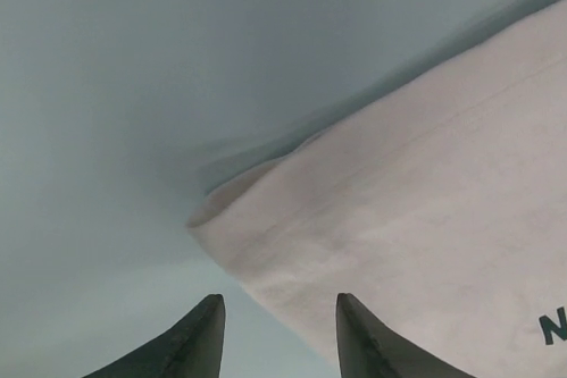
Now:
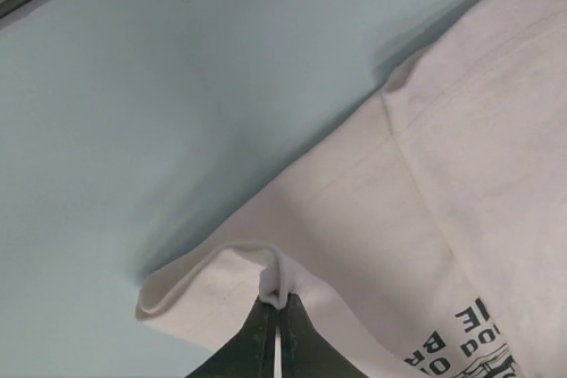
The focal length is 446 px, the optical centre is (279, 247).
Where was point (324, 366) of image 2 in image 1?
on the gripper
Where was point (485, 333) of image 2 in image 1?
out of view
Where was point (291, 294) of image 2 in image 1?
on the gripper
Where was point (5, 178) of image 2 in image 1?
out of view
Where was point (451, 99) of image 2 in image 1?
out of view
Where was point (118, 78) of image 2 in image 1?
out of view
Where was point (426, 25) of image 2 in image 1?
out of view
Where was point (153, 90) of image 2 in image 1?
out of view
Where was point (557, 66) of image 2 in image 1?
out of view
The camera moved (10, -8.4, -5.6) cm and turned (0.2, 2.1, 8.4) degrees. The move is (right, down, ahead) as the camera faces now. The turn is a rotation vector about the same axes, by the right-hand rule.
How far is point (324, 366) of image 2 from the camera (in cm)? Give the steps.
Match in image 1: it moves with the camera, so can't triangulate
Estimated depth: about 8.6 cm
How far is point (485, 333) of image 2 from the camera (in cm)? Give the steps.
Match in image 1: out of view, so can't triangulate
Estimated depth: about 31.1 cm
